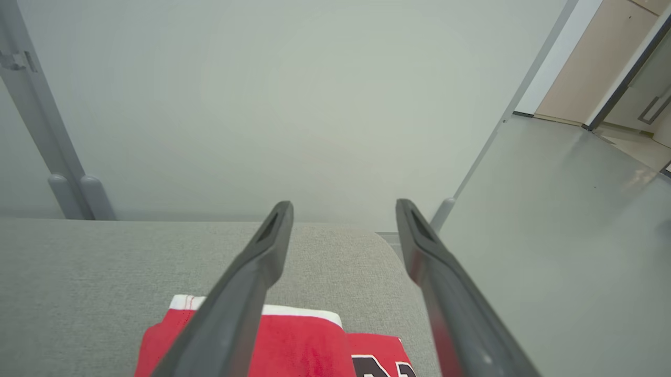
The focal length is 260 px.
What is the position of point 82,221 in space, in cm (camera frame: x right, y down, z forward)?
(-36.9, 5.0, 36.1)

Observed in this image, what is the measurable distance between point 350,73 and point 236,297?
0.54 meters

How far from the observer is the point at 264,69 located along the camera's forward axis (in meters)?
0.50

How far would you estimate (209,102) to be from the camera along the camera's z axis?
1.704 feet

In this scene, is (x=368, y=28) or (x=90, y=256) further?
(x=368, y=28)

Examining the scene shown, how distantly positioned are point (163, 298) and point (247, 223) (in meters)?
0.17

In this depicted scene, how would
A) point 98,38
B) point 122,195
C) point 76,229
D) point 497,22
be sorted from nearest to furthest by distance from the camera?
1. point 76,229
2. point 98,38
3. point 497,22
4. point 122,195

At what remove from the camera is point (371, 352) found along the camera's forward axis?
0.27 m

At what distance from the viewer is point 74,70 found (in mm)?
445

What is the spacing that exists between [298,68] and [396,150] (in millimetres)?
307

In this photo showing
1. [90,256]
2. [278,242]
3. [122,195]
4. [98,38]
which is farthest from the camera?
[122,195]

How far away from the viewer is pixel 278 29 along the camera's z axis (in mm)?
465

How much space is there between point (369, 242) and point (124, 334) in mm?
347

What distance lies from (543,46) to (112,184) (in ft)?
3.39

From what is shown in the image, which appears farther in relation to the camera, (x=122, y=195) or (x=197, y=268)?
(x=122, y=195)

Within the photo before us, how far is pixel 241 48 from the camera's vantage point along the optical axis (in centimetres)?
47.3

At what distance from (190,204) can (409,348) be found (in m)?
0.60

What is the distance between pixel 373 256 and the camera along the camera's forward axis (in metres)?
0.42

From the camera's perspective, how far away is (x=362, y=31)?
19.29 inches

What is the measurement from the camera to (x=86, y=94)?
47.1 centimetres

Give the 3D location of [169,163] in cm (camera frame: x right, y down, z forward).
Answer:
(-38.0, -5.4, 58.2)

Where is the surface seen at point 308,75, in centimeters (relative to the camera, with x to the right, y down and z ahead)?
(-5.5, -22.6, 52.0)
